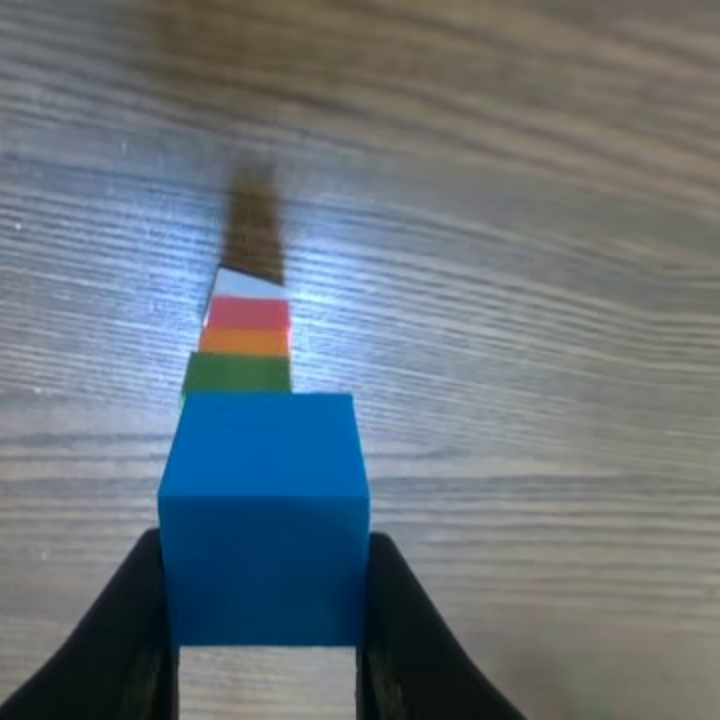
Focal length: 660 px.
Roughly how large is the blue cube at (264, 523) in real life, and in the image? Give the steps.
Actual size ≈ 3.5 cm
Edge pixels: (264, 393), (264, 645)
Size in the image = 645 − 393 = 252 px
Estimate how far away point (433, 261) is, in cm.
24.2
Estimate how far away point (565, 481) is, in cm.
28.3
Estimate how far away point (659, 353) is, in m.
0.260
